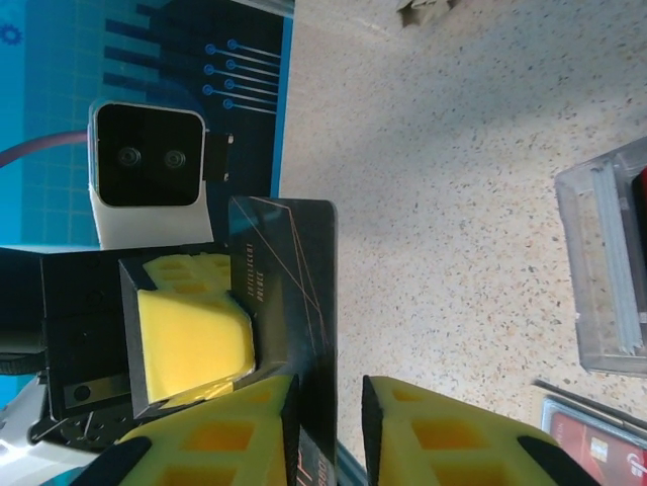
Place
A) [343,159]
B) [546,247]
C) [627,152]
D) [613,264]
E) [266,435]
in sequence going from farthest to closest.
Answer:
[343,159] → [546,247] → [627,152] → [613,264] → [266,435]

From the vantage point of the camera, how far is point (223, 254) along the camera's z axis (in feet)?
0.55

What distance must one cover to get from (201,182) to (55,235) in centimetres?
61.9

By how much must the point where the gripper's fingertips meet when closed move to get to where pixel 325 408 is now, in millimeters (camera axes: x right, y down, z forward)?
(-1, 0, -7)

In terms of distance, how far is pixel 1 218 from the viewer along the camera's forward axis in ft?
2.05

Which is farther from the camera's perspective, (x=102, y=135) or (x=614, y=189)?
(x=614, y=189)

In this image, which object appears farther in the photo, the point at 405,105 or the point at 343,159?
the point at 343,159

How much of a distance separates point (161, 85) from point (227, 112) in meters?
0.12

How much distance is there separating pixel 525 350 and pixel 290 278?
24.3 cm

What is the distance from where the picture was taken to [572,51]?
0.833 feet

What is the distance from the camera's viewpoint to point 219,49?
0.73 m

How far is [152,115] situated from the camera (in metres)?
0.16

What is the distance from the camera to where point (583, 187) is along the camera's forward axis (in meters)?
0.24

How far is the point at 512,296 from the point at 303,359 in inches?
9.51

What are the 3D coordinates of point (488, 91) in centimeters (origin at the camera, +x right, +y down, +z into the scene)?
(13.0, -12.4, 31.3)

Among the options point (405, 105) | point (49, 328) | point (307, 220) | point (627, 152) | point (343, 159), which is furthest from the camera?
point (343, 159)

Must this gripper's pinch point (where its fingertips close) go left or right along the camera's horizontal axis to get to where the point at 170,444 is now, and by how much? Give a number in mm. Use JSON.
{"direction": "left", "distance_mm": 26}

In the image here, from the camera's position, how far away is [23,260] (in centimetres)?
21.0

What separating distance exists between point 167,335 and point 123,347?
6.4 cm

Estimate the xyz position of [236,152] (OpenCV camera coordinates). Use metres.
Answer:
(-0.174, -0.185, 0.773)

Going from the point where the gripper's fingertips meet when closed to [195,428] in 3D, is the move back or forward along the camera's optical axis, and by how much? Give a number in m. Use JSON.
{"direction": "back", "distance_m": 0.025}

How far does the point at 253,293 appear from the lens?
109 millimetres

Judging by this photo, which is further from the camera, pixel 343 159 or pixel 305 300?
pixel 343 159

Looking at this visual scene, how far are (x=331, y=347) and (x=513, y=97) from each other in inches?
11.23

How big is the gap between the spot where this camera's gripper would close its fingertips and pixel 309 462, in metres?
0.02

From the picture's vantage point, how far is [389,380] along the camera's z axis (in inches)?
3.36

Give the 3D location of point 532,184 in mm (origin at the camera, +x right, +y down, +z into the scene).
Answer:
(145, -44, 276)
